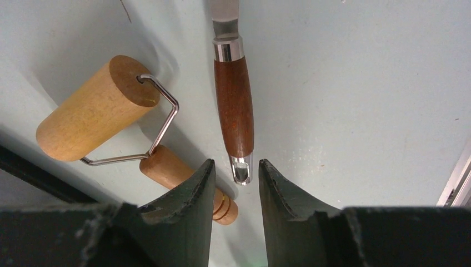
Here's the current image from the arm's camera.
Q1. Suppose the brown wooden handle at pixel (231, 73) stays put and the tan wooden roller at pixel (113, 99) is blown away from it. Would the tan wooden roller drift to the right in the photo?
A) yes
B) no
A1. B)

Q2. Nudging the tan wooden roller so it sits nearer the image's vertical centre line means moving it which way, right or left?
A) left
B) right
A2. B)

